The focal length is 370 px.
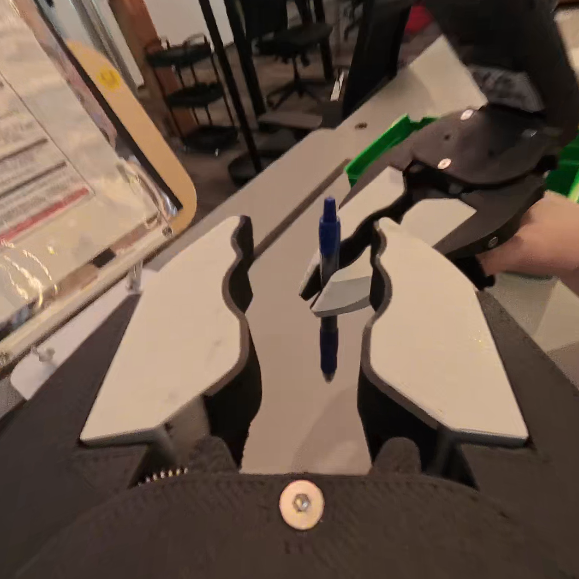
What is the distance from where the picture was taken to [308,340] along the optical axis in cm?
46.1

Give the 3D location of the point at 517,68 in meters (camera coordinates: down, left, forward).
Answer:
(-0.099, -0.103, 0.149)

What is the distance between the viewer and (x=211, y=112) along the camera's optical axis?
342.5 cm

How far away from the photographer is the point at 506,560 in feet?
0.15

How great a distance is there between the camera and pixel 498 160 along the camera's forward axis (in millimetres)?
171

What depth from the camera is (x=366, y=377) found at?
73 mm

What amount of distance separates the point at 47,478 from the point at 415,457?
0.182 ft

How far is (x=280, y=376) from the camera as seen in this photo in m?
0.44

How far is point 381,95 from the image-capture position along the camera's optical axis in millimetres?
1045

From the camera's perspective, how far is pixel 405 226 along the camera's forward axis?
182mm

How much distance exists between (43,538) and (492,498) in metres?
0.06

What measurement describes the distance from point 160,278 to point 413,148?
170 mm

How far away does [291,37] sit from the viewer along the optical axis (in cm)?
249.6

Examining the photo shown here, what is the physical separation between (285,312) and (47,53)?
379 millimetres

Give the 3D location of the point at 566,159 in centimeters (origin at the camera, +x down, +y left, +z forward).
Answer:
(-19.4, -41.4, 50.5)

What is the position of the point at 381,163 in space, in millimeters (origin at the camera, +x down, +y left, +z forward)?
(-79, -58, 218)
